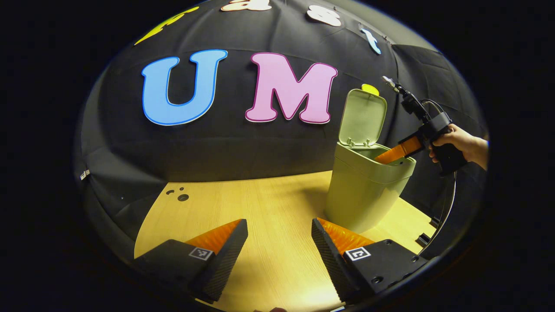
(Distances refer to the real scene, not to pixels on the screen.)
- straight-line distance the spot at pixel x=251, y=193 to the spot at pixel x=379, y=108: 597 mm
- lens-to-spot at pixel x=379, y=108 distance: 340 mm
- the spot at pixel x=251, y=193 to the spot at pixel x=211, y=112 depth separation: 144 mm
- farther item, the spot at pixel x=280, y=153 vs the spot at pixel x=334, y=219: the spot at pixel x=280, y=153
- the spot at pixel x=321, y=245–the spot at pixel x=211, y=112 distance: 468 mm
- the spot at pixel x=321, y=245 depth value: 97 mm
